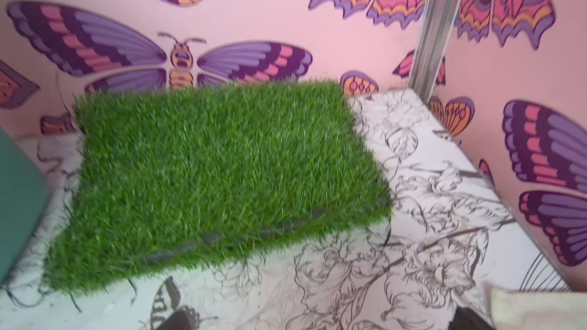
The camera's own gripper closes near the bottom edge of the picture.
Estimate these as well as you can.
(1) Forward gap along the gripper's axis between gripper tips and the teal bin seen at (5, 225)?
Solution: In the gripper's forward direction, the gap from the tips to the teal bin measures 0.143m.
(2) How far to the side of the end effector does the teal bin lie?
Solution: In the left-right direction, the teal bin is displaced from the claw by 0.306m left.
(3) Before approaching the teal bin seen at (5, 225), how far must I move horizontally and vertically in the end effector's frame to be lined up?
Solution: To line the gripper up with the teal bin seen at (5, 225) in its own frame, it should move 0.306m left and 0.068m down.
